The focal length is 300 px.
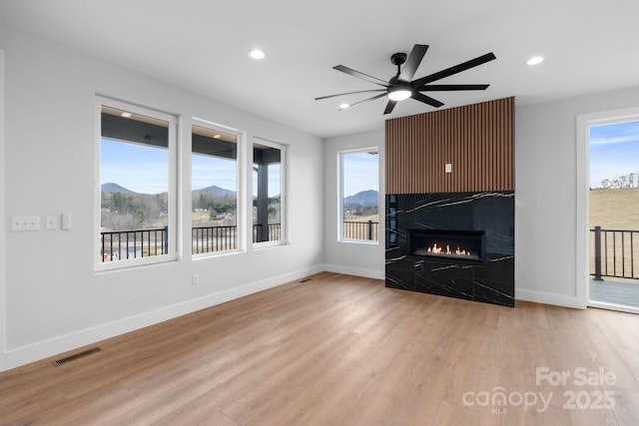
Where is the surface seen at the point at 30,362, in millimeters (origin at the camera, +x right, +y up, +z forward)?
(-2450, -1270, 2570)

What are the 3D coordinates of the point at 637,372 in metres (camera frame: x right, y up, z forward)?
(2.56, -1.28, 2.44)

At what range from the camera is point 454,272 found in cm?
453

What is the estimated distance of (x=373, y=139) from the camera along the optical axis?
5770 mm

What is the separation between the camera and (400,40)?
8.74ft

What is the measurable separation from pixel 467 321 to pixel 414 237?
170 centimetres

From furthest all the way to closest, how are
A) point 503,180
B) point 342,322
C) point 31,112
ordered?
point 503,180
point 342,322
point 31,112

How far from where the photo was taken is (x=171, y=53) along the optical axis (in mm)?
2920

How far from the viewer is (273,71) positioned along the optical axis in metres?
3.29

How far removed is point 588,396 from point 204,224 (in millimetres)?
4251

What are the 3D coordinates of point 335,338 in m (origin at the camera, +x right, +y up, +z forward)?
(0.17, -1.28, 3.08)

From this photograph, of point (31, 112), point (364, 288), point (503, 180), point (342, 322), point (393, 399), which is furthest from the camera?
point (364, 288)

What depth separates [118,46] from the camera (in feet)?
9.14

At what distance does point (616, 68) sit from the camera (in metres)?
3.21

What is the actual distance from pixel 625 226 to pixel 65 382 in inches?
247

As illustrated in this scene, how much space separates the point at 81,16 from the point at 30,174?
1.38 m

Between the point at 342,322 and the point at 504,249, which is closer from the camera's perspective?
the point at 342,322

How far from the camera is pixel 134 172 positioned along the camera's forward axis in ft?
11.5

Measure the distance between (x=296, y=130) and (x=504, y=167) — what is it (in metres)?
3.46

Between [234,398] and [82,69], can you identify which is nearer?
[234,398]

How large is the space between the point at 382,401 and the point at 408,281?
9.90ft

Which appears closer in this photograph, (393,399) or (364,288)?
(393,399)

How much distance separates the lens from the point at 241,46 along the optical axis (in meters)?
2.79
